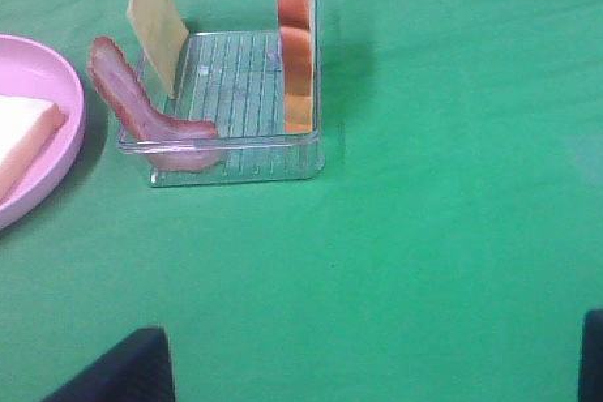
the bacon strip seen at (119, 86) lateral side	left
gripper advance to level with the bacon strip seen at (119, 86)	32.8 cm
